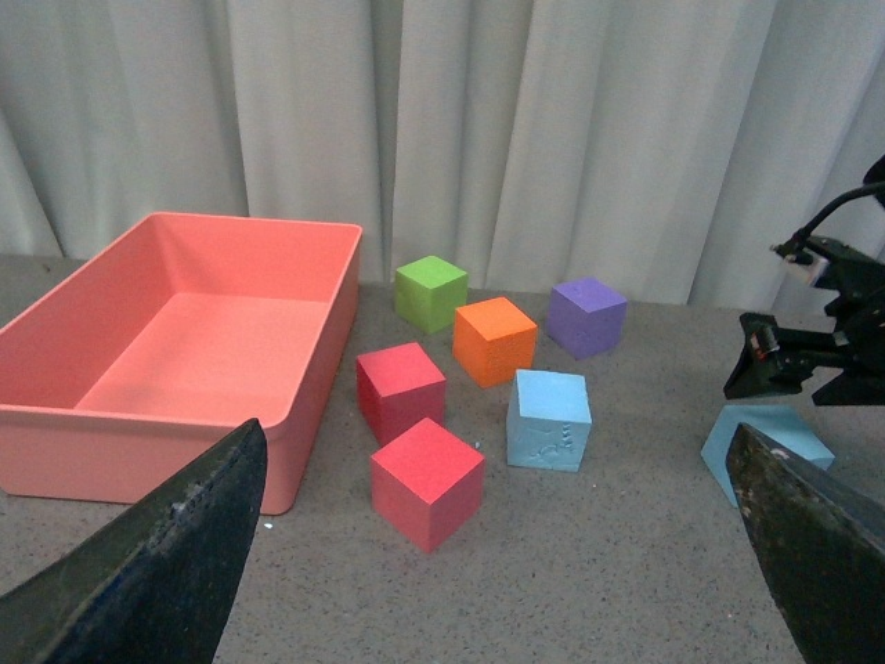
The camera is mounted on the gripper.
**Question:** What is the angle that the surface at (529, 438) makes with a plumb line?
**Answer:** roughly 1°

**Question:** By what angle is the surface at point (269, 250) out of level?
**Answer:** roughly 89°

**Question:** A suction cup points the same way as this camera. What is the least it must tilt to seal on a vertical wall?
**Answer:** roughly 33°

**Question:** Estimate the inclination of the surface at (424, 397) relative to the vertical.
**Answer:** roughly 2°

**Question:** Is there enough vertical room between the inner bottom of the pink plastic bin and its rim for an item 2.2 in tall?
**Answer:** yep

